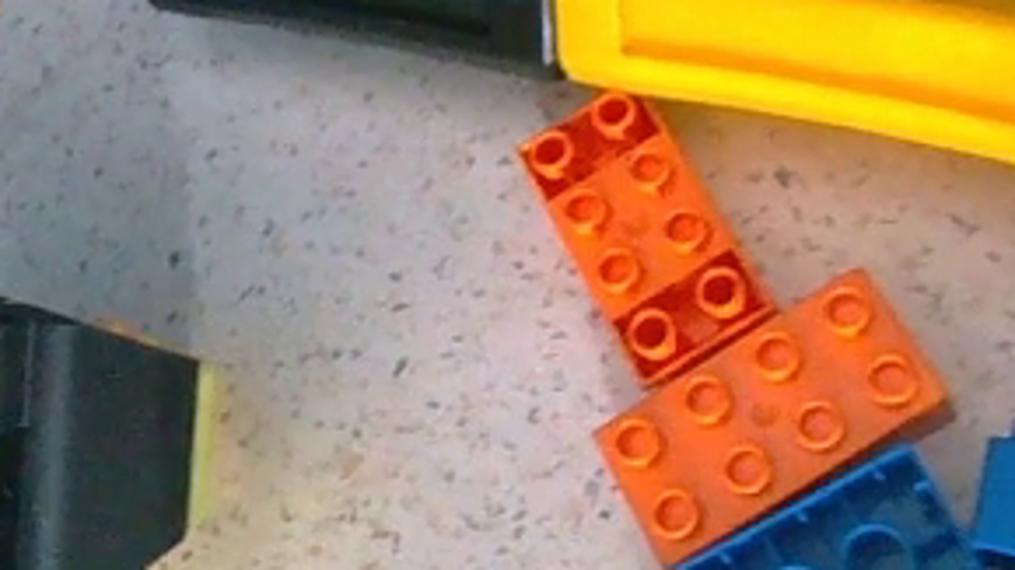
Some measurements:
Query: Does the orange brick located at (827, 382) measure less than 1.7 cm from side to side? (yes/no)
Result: no
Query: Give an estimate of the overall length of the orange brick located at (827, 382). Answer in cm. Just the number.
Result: 6.2
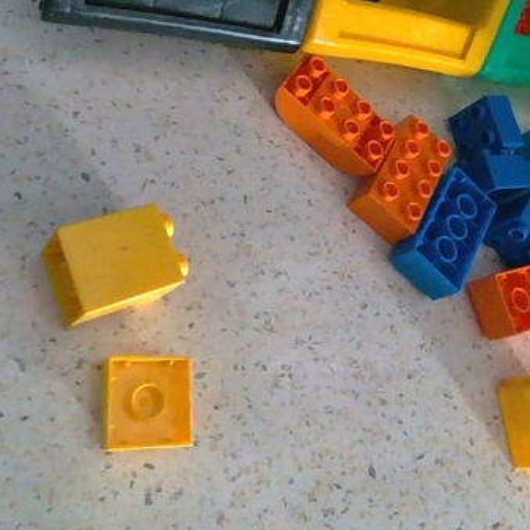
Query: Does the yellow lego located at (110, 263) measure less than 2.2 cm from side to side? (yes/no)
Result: no
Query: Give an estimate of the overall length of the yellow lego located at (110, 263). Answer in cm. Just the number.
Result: 4.7
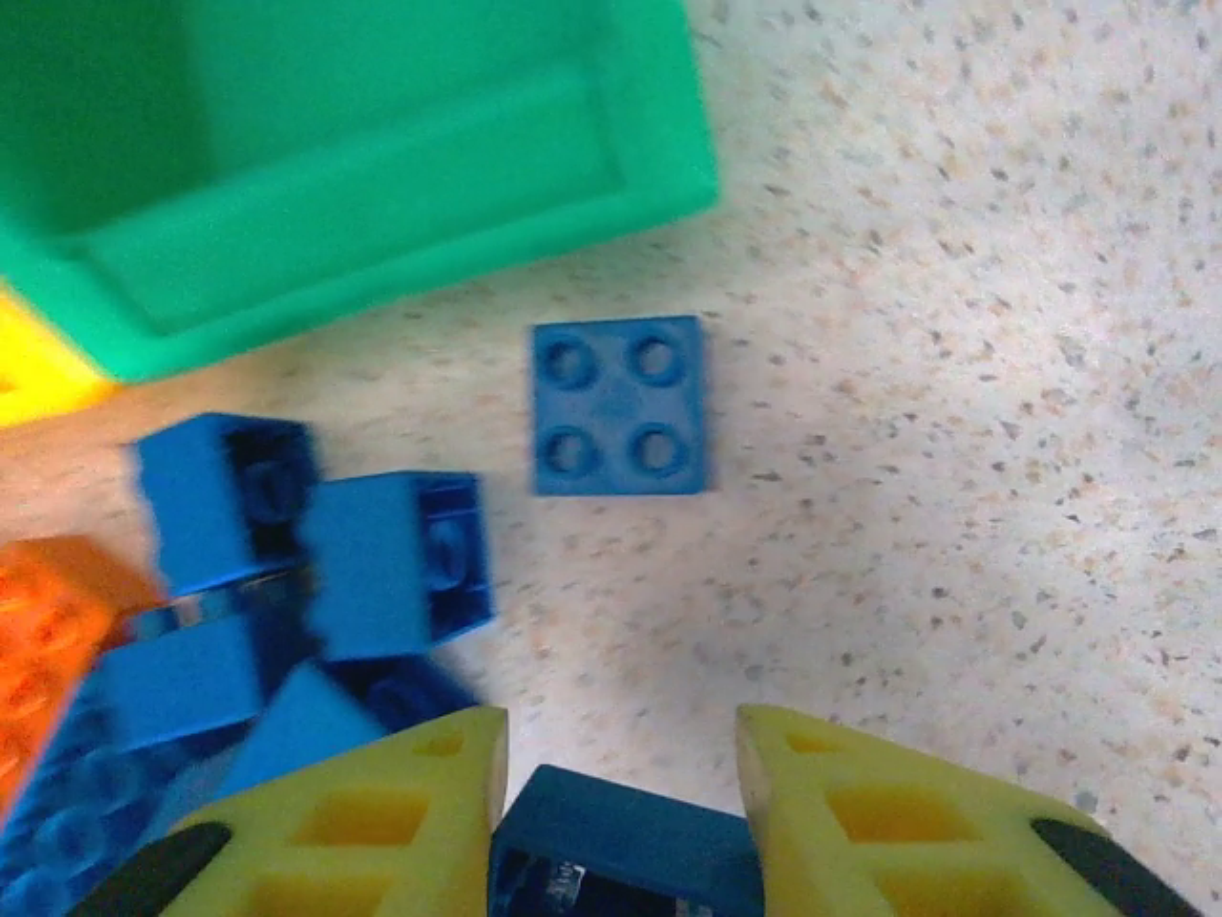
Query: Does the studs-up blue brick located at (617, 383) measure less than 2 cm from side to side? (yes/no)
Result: no
